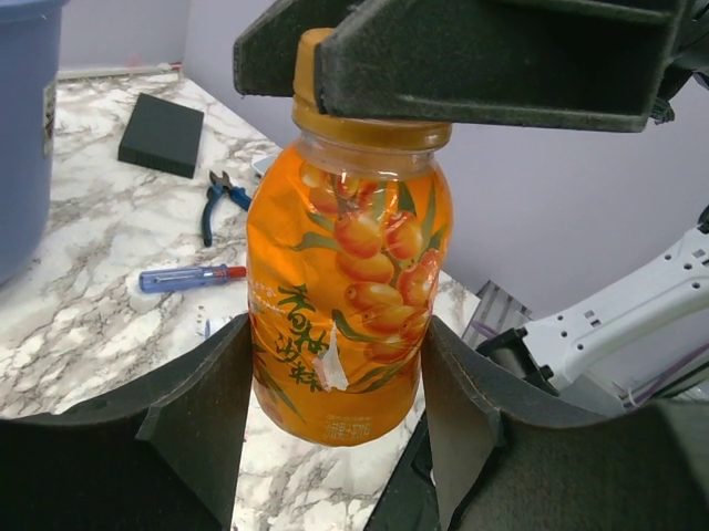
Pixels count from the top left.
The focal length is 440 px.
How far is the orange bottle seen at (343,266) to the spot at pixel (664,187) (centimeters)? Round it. ~65cm
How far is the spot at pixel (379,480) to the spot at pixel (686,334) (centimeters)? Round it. ~52cm
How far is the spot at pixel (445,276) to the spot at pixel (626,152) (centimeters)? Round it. ~32cm
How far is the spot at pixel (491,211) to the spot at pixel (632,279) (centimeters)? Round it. ~33cm
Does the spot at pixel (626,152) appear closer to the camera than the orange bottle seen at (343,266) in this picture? no
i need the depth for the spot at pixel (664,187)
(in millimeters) ~587mm
